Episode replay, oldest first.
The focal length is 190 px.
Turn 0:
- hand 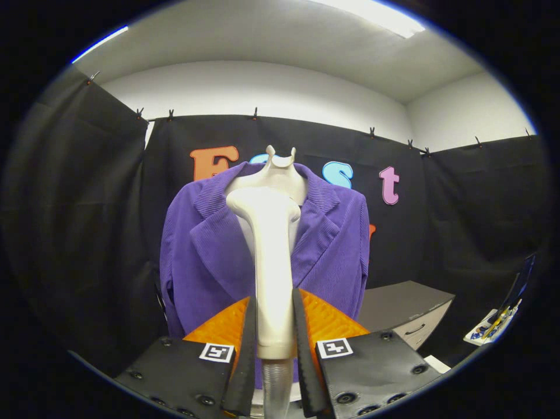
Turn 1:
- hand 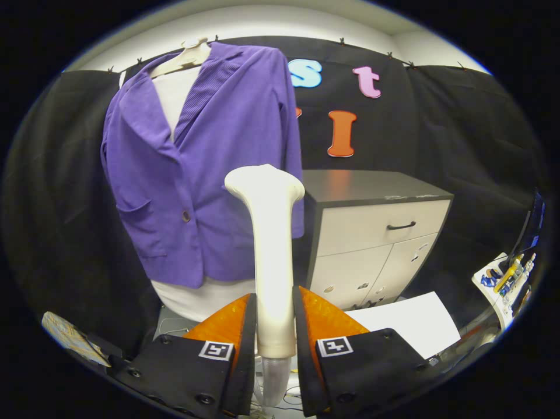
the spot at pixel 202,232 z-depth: 36.5 cm
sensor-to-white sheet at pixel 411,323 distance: 49.0 cm
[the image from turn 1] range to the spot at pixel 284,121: 34.6 cm
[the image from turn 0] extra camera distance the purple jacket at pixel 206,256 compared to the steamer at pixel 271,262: 16.9 cm
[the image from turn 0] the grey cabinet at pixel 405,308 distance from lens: 49.5 cm
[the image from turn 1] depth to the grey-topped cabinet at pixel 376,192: 48.4 cm
